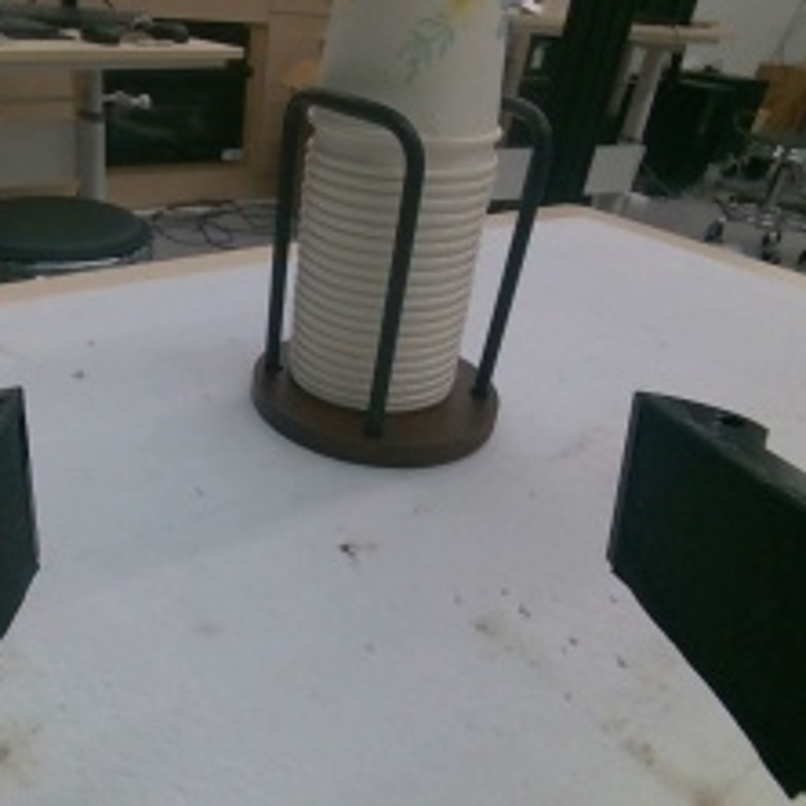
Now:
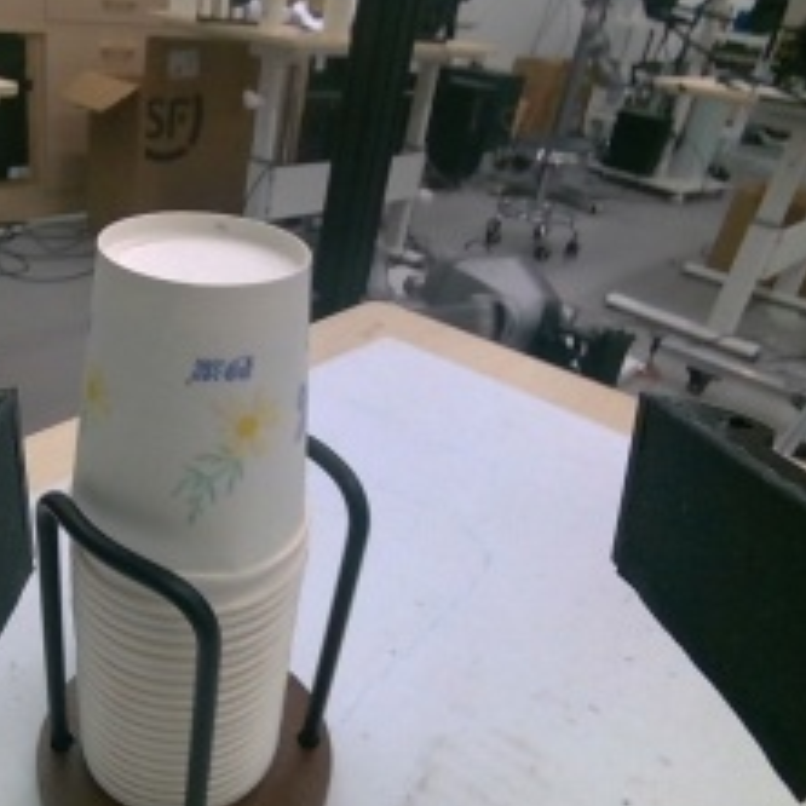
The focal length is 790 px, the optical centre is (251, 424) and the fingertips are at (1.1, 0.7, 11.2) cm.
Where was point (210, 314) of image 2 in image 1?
out of view
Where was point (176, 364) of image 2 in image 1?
out of view
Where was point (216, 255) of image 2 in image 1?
out of view
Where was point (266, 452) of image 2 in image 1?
[473, 29]
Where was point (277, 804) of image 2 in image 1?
[449, 419]
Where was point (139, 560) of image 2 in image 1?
[368, 103]
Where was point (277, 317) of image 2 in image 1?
out of view
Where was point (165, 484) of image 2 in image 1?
[392, 47]
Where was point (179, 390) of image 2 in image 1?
out of view
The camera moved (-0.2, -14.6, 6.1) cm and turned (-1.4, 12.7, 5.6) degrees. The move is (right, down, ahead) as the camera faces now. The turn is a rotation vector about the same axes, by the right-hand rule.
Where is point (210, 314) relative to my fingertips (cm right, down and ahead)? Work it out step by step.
Match in image 1: out of view, so can't triangulate
Estimated depth ≈ 17.7 cm
Right of the camera = (x - centre x) · depth / focal length = (210 - 251) · 17.7 / 790 = -0.9 cm
Down from the camera = (y - centre y) · depth / focal length = (314 - 424) · 17.7 / 790 = -2.5 cm
Offset = (right, down, depth) - fingertips = (-0.9, -2.5, 17.7) - (1.1, 0.7, 11.2) = (-2.0, -3.2, 6.5) cm
Would the fingertips close on that exact spot? no
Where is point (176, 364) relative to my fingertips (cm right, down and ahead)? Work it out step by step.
Match in image 1: out of view, so can't triangulate
Estimated depth ≈ 18.3 cm
Right of the camera = (x - centre x) · depth / focal length = (176 - 251) · 18.3 / 790 = -1.7 cm
Down from the camera = (y - centre y) · depth / focal length = (364 - 424) · 18.3 / 790 = -1.4 cm
Offset = (right, down, depth) - fingertips = (-1.7, -1.4, 18.3) - (1.1, 0.7, 11.2) = (-2.8, -2.1, 7.1) cm
Would the fingertips close on that exact spot? no
